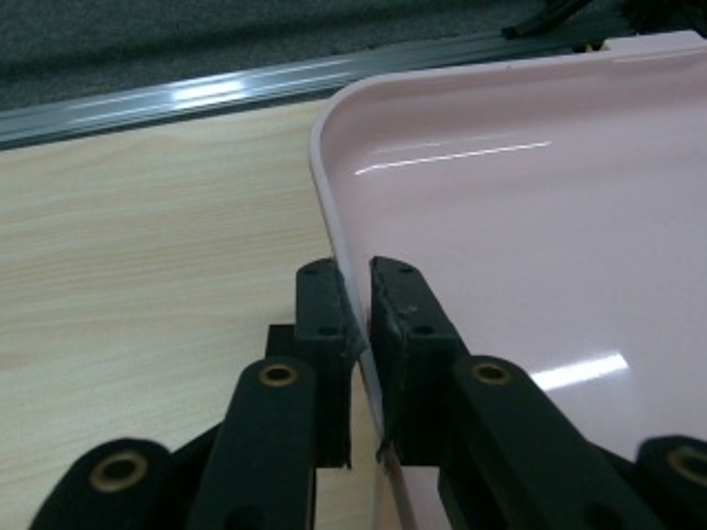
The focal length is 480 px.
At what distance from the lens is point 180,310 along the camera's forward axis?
0.211 meters

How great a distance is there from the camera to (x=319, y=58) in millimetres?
1116

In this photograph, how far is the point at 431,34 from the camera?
1.250 meters

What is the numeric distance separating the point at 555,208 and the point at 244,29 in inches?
46.70

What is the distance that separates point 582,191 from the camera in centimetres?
19.8

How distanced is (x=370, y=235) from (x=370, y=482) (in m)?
0.099

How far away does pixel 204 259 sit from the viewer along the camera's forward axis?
0.222m

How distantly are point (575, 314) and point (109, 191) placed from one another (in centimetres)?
21.6

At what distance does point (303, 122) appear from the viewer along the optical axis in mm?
262

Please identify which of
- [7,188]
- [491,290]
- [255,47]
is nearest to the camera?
[491,290]

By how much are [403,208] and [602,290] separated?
79mm

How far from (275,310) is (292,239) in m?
0.037

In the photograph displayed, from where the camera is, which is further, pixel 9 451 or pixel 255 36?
pixel 255 36

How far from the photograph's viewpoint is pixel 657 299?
0.609ft

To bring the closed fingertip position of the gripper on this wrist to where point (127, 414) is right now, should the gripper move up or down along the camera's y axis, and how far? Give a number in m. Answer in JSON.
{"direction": "down", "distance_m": 0.054}

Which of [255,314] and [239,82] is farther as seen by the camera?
[239,82]

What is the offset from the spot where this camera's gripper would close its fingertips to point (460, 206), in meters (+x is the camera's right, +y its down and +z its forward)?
(0.040, -0.030, 0.073)

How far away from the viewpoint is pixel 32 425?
18.5cm

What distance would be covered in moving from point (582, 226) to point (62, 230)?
23.0cm

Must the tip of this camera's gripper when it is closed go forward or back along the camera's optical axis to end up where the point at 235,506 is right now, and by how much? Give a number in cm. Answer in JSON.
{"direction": "back", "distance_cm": 6.7}

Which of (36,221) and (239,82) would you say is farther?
(239,82)

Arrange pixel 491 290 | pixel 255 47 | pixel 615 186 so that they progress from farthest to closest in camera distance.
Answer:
pixel 255 47, pixel 615 186, pixel 491 290

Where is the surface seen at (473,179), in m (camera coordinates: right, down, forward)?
(0.047, -0.033, 0.192)

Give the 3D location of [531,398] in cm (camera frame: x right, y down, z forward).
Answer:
(2.4, 1.8, 6.6)

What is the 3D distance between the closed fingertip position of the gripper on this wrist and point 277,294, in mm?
112

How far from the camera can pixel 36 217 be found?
0.221 m

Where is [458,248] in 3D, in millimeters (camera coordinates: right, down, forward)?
(38, -6, 181)
